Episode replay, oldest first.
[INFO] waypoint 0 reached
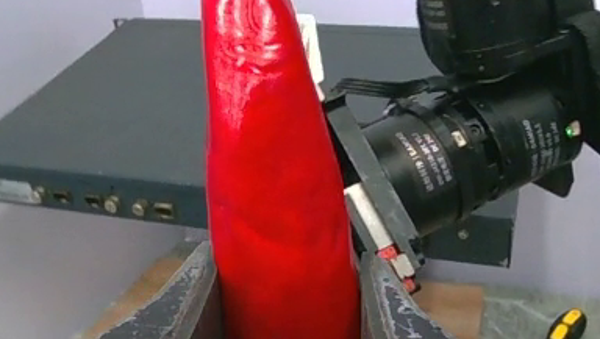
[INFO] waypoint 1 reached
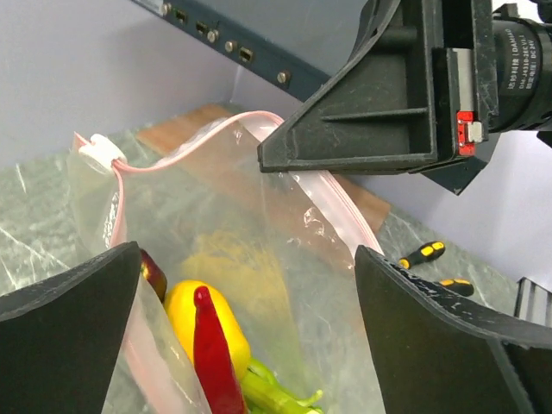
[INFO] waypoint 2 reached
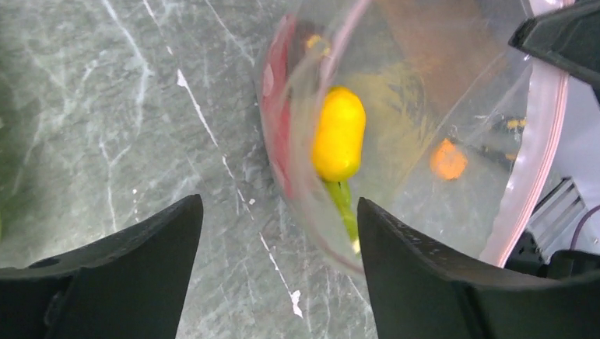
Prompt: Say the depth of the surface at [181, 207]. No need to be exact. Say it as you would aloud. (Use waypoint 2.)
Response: One hundred twenty-five millimetres

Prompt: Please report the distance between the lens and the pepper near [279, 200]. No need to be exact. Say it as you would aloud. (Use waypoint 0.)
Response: One hundred eighteen millimetres

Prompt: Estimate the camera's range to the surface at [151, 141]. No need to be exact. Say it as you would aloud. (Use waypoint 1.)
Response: Six hundred fifty-nine millimetres

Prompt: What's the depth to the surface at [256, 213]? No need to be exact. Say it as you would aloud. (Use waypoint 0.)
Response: One hundred nineteen millimetres

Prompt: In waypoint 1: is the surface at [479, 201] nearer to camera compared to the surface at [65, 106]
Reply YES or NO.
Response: NO

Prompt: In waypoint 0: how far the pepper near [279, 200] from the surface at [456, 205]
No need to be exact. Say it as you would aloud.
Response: One hundred ninety-four millimetres

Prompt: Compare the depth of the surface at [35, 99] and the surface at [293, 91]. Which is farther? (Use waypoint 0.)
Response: The surface at [35, 99]

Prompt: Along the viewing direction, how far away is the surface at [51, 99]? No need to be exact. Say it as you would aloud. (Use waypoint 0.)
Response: Six hundred twenty-one millimetres

